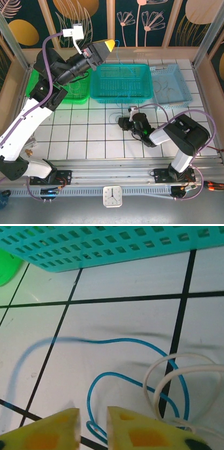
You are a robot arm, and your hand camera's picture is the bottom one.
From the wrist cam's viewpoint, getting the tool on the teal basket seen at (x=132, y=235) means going up.
